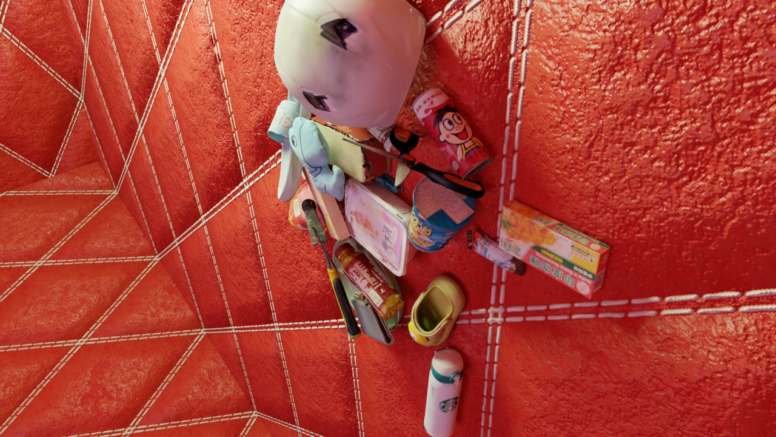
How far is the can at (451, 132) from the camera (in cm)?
80.0
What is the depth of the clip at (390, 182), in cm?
100.3
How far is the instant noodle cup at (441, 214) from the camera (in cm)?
88.5
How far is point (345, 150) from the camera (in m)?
0.98
